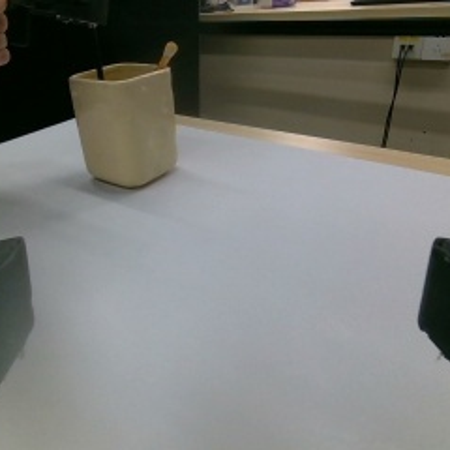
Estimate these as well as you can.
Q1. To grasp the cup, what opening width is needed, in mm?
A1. ~100 millimetres.

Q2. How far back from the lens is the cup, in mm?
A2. ~378 millimetres.

